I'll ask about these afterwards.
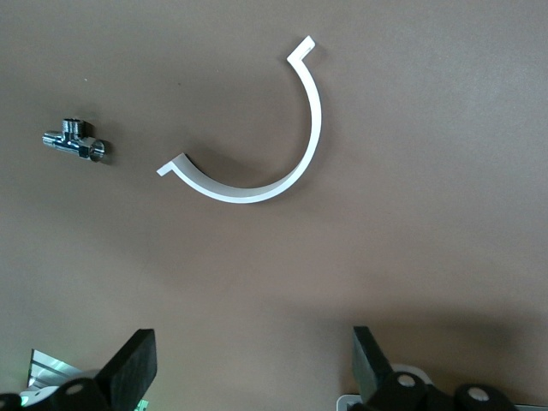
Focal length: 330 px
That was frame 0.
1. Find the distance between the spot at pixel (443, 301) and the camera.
~0.361 meters.
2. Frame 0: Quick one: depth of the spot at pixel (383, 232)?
~0.342 meters.
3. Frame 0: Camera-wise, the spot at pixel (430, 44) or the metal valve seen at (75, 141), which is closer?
The spot at pixel (430, 44).
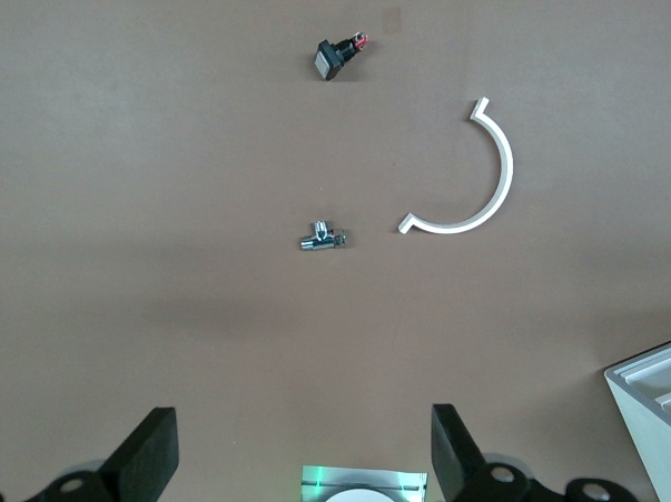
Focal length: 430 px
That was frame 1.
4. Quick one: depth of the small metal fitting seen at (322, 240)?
~0.569 meters.
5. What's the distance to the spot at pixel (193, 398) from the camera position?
~0.645 meters.
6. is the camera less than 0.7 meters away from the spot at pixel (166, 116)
Yes.
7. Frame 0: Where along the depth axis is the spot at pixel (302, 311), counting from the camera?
~0.397 meters.
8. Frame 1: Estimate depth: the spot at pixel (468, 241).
~0.581 meters.
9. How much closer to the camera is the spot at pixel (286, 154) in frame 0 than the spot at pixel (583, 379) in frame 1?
0.290 meters.
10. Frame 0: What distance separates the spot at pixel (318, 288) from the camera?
~0.382 meters.
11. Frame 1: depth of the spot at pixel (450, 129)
~0.551 meters.
